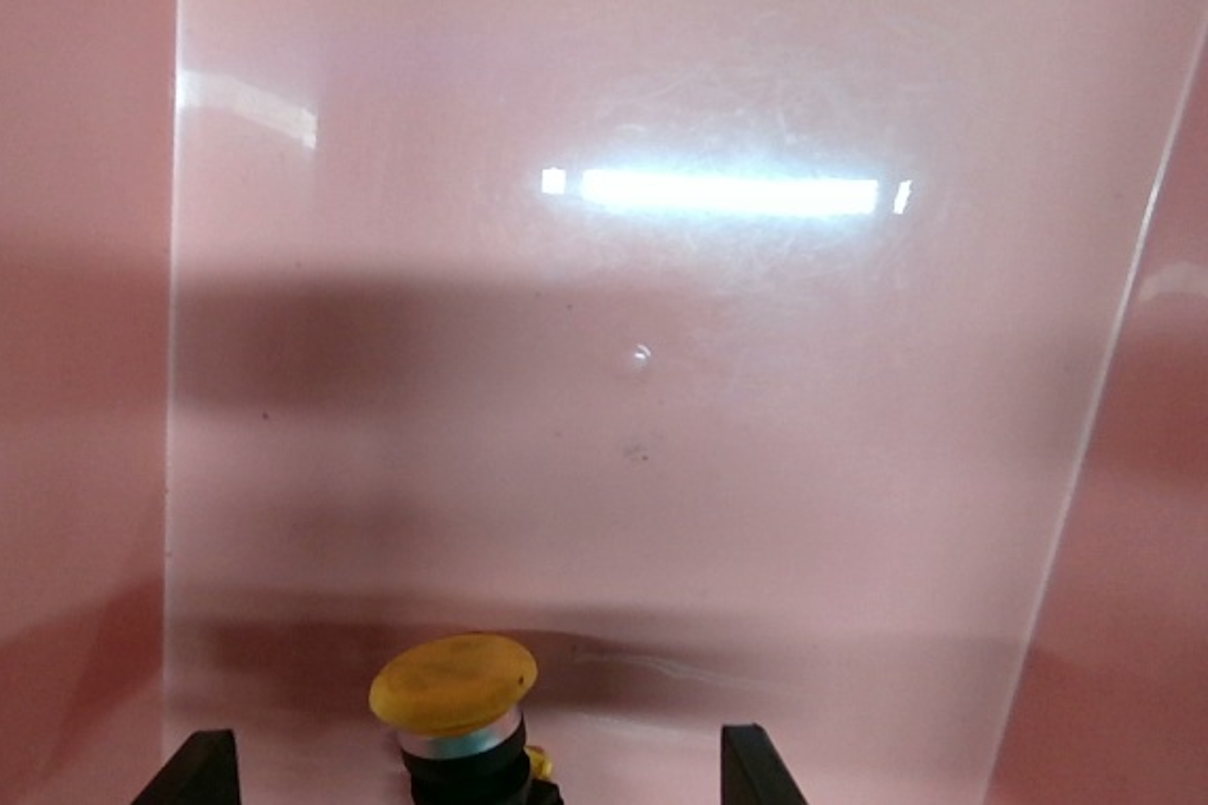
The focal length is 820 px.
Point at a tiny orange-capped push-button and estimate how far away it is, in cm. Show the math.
Position in the image: (452, 685)
Edge pixels: (371, 709), (534, 663)
Size in the image = √((534 - 371)² + (709 - 663)²) = 169 px
True size ≈ 3.8 cm
Distance = focal length × true size / size in the image = 820 × 3.8 / 169 = 18.4 cm
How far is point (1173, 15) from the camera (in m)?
0.169
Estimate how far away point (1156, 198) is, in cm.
17.7
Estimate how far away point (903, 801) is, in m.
0.213
